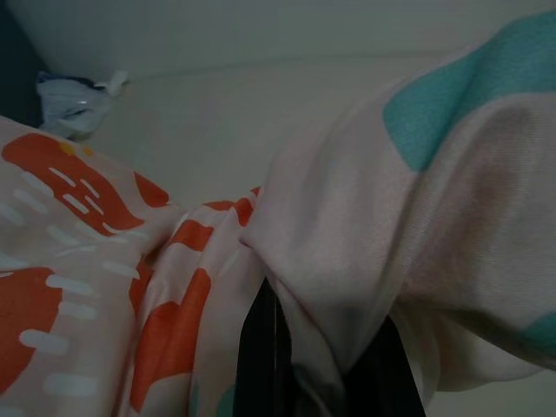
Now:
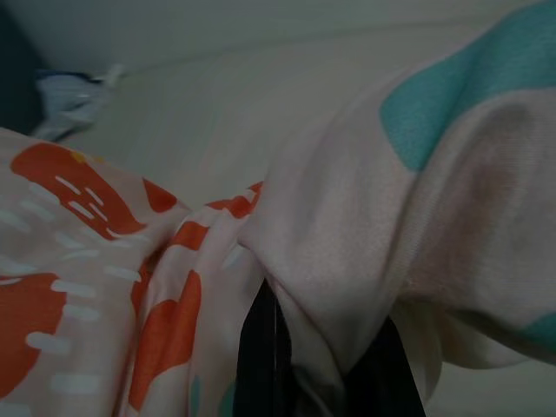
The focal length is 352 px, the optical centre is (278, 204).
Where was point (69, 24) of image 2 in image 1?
[73, 30]
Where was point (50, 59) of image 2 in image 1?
[53, 64]
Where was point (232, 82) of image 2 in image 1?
[236, 93]
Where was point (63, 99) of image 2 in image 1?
[64, 104]
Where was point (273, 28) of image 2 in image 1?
[278, 42]
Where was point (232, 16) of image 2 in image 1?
[238, 29]
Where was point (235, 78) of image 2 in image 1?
[239, 90]
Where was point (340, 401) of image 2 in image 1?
on the gripper
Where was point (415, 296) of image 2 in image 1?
on the gripper
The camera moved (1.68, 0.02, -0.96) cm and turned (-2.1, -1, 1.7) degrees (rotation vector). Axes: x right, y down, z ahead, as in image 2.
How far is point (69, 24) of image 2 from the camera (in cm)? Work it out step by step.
In image 1: (73, 30)
Lens distortion: small
Corrected for the turn = (73, 30) rotated by (2.1, 1, -1.7) degrees = (72, 22)
Parallax in x = 72 − 69 = 3 px, too small to triangulate
Depth ≈ 93.0 cm
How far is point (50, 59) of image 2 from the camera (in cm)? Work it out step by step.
In image 1: (53, 64)
Lens distortion: small
Corrected for the turn = (53, 64) rotated by (2.1, 1, -1.7) degrees = (54, 57)
Parallax in x = 54 − 50 = 4 px, too small to triangulate
Depth ≈ 100.8 cm
